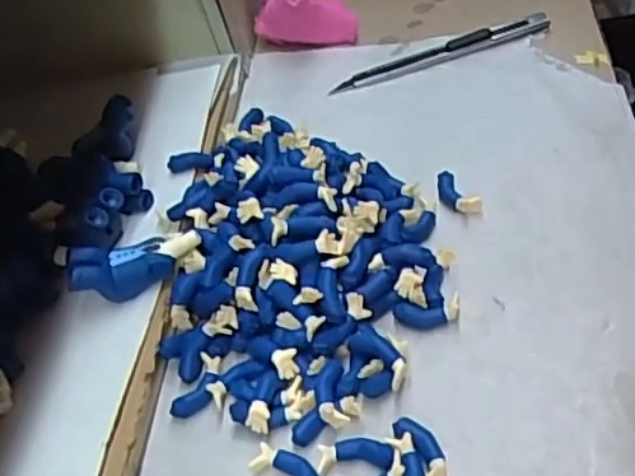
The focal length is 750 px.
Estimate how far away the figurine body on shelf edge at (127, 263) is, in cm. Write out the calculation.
Edge pixels: (68, 263), (201, 241)
Actual size ≈ 6.0 cm
Size in pixels = sqrt((201 - 68)^2 + (263 - 241)^2) = 135 px
Depth = focal length * actual size / size in pixels = 750 * 6.0 / 135 = 33.3 cm
